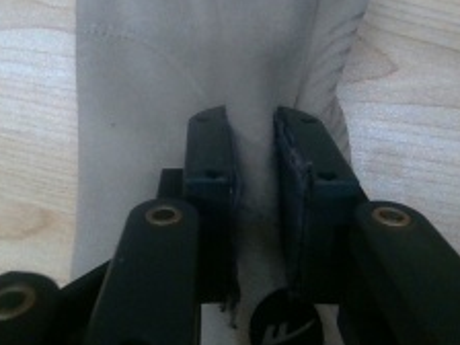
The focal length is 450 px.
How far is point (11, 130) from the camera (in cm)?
12.0
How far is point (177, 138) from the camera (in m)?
0.10
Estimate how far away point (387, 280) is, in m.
0.06
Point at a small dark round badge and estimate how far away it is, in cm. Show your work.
Pixel: (288, 339)
Edge pixels: (249, 331), (321, 331)
Apparent size = 321 − 249 = 72 px
Real size ≈ 1.3 cm
Depth = focal length × real size ÷ apparent size = 450 × 1.3 ÷ 72 = 8.1 cm
